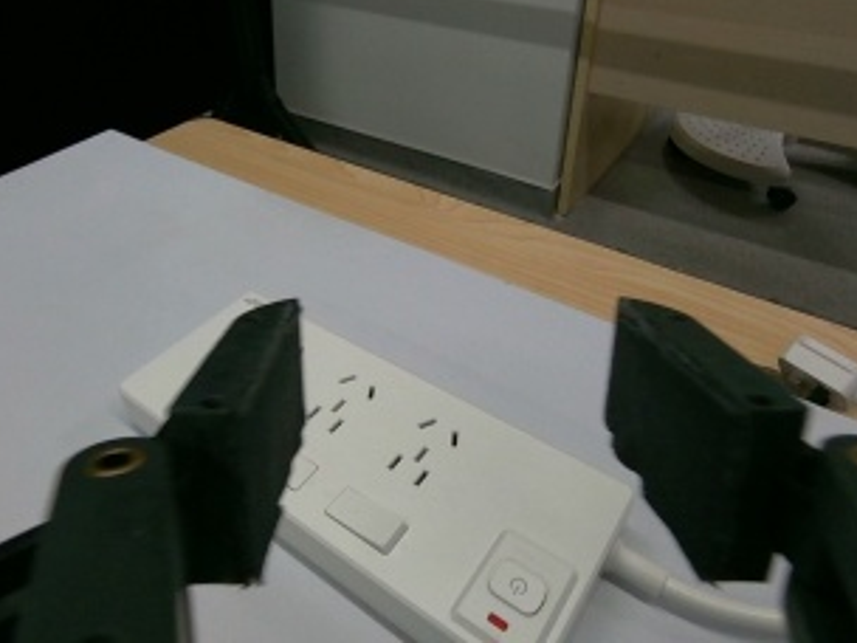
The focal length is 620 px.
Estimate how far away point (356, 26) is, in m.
1.52
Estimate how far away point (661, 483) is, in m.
0.08
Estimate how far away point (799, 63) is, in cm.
115.4
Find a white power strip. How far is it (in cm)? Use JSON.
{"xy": [458, 523], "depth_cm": 22.3}
